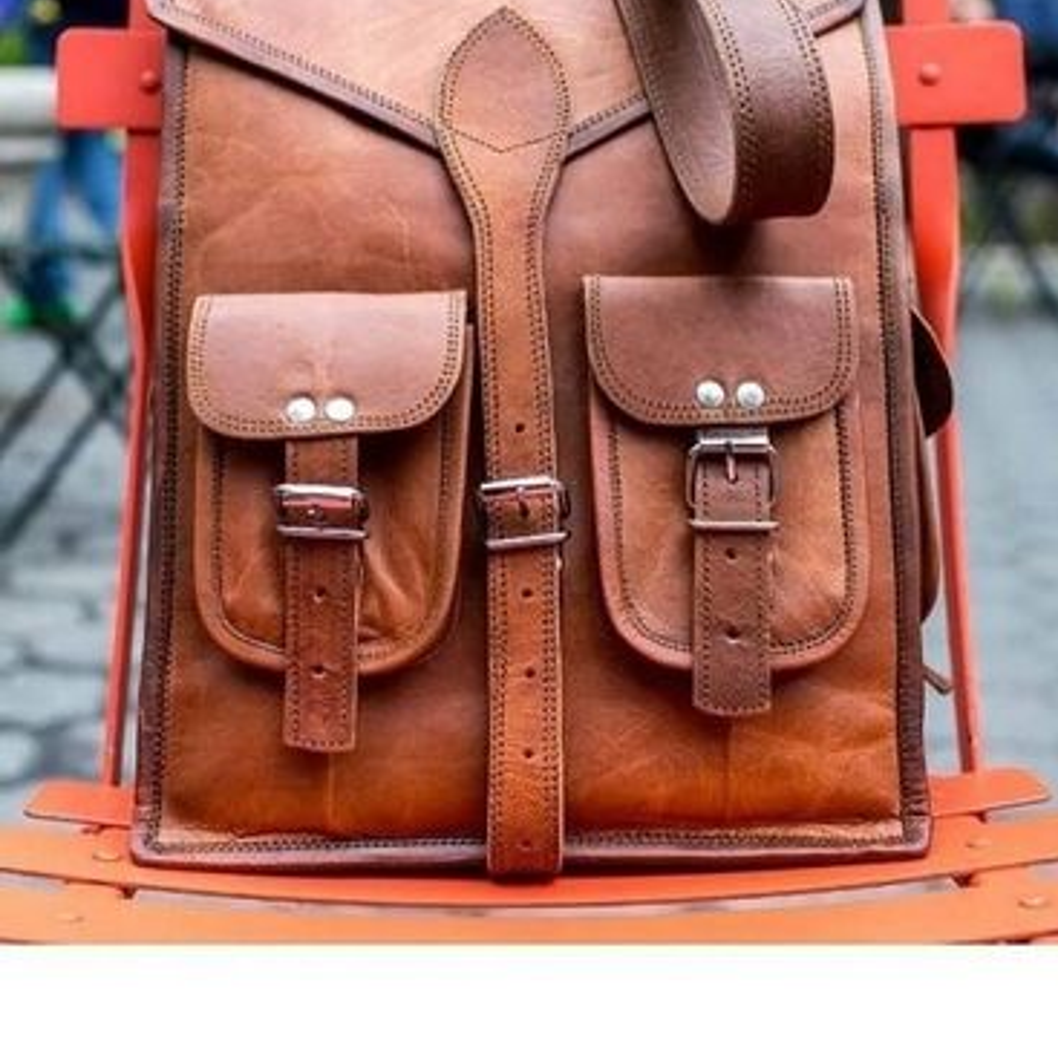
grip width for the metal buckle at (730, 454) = 0.04 m
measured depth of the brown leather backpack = 1.27 m
